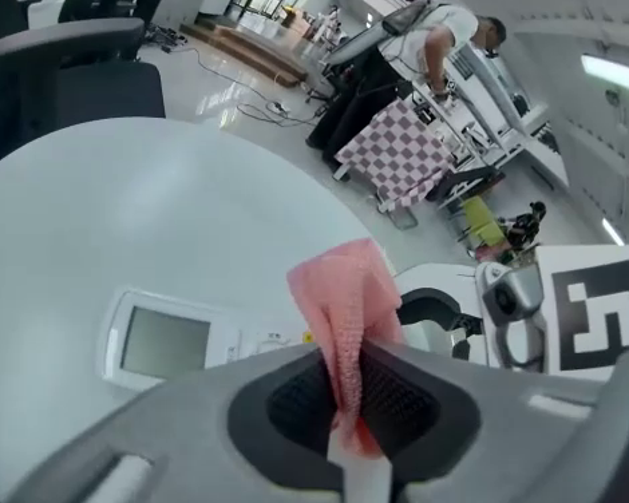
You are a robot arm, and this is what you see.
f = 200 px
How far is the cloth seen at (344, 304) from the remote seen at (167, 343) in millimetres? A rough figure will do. roughly 109 mm
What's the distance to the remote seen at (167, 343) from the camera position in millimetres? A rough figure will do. Approximately 108 mm.
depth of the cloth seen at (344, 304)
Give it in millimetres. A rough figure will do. Close to 99 mm.
